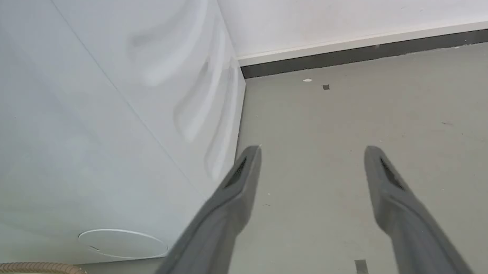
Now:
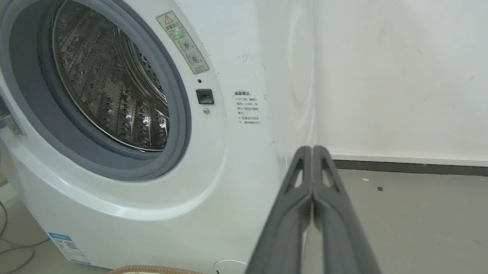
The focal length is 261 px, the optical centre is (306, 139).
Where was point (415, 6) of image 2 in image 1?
out of view
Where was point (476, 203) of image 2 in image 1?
[443, 80]
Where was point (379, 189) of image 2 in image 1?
[325, 87]
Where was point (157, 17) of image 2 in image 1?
out of view
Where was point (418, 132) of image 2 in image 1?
[363, 0]
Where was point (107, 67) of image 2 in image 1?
out of view
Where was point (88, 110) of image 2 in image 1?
out of view
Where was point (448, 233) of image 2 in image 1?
[413, 122]
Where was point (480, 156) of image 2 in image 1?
[444, 21]
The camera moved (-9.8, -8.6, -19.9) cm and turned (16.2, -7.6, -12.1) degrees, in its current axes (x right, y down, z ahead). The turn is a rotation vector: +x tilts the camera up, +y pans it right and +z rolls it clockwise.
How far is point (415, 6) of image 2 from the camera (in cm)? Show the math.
Match in image 1: out of view, so can't triangulate
Depth ~ 69.6 cm
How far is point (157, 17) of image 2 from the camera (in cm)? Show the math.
Match in image 1: out of view, so can't triangulate
Depth ~ 32.3 cm
